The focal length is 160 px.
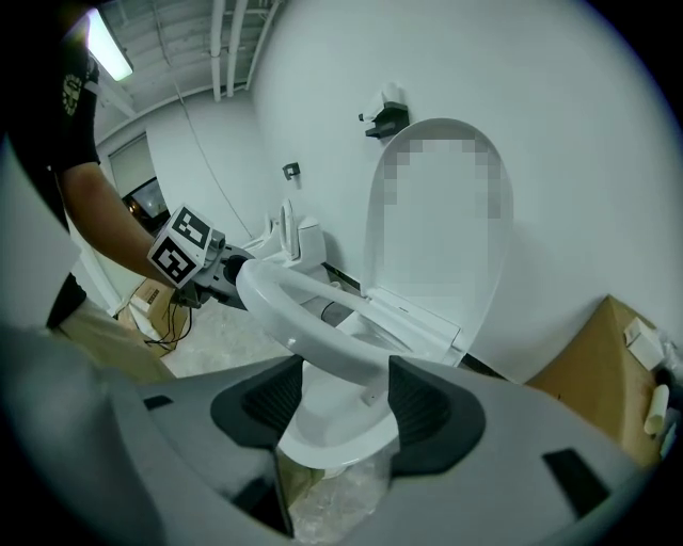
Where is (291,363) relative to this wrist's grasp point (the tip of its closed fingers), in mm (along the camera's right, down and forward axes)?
(-21, -5, -25)

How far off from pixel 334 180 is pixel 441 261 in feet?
2.960

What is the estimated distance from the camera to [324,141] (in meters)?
0.849

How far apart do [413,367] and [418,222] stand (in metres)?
0.412

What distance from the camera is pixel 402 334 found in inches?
17.98

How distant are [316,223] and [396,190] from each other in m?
0.826

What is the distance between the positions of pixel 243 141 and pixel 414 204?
274.8 centimetres

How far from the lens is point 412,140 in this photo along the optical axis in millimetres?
318

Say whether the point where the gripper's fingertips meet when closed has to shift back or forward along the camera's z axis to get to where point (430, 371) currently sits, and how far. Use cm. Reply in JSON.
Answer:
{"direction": "back", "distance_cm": 4.0}

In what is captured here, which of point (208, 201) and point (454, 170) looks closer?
point (454, 170)

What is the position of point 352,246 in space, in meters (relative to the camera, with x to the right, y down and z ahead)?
(0.075, -0.222, 1.174)

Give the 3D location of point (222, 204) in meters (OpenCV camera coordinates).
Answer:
(-1.755, -1.066, 1.920)

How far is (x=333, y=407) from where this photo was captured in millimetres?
537

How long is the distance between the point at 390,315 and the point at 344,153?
34.69 inches

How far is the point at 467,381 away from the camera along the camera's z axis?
5.0 centimetres

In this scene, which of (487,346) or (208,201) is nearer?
(487,346)

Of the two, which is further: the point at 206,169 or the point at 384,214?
the point at 206,169

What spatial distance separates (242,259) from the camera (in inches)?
10.64

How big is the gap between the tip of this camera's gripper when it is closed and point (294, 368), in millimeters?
32

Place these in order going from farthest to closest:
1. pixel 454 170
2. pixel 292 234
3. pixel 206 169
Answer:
pixel 206 169 → pixel 292 234 → pixel 454 170

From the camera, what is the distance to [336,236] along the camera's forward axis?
1.306 m

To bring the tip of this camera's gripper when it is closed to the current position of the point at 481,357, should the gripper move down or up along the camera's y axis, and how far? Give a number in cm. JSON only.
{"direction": "down", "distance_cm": 33.9}

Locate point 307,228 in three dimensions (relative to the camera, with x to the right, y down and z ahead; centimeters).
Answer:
(-24.9, -34.7, 111.7)

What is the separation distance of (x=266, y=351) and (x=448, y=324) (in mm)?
1140

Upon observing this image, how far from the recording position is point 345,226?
113.1 cm

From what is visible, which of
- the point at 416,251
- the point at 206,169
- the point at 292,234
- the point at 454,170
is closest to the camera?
the point at 454,170

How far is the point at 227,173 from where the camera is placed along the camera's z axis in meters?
1.789
